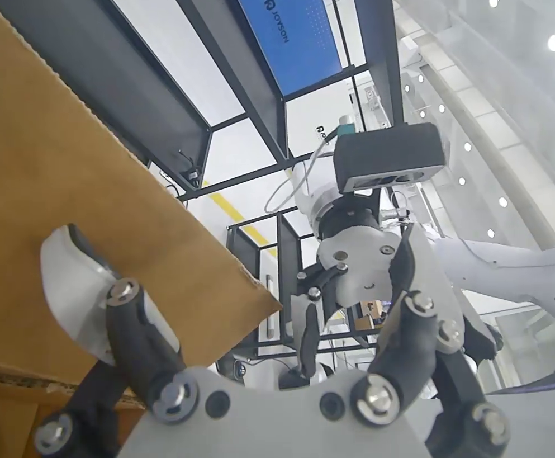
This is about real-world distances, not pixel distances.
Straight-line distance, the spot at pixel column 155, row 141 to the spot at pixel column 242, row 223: 3.4 ft.
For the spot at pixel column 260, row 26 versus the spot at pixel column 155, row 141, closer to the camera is the spot at pixel column 155, row 141.
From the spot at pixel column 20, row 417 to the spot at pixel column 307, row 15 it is 9.3 ft.
